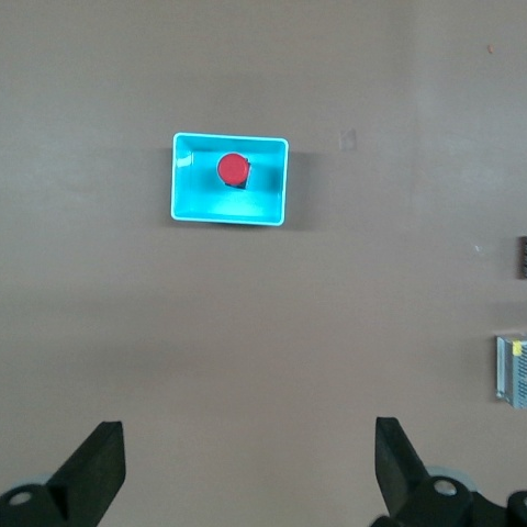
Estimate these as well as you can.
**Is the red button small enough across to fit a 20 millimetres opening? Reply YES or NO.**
NO

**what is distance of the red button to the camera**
521 millimetres

